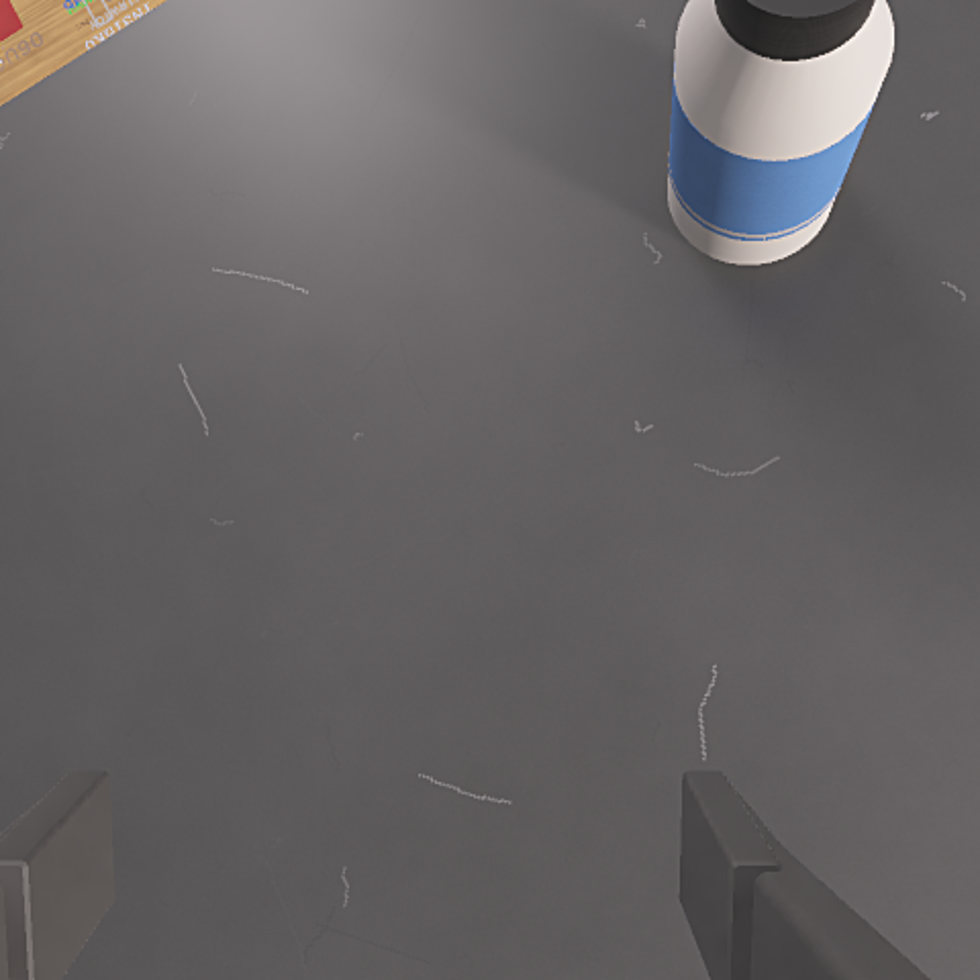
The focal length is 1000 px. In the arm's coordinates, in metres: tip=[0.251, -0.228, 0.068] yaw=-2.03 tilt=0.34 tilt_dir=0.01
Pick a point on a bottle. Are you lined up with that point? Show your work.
Bottle: pixel (768, 117)
Spot straight below the gripper: (487, 777)
Offset right in the image ≈ 0.068 m
Offset up in the image ≈ 0.135 m
Image right, in the arm's axes = (cos(yaw), sin(yaw)) = (cos(-2.03), sin(-2.03)) = (-0.443, -0.896)
Image up, in the arm's axes = (-sin(yaw), cos(yaw)) = (0.896, -0.443)
Move = offset right · image right + offset up · image up = 0.068 · (-0.443, -0.896) + 0.135 · (0.896, -0.443) = (0.091, -0.121) m
Target = tip + move = (0.251, -0.228) + (0.091, -0.121) = (0.342, -0.349) m
Distance to move = √(0.091² + (-0.121)²) = 0.151 m
Lined up (within 0.02 m)? 0.151 ≥ 0.02, so no
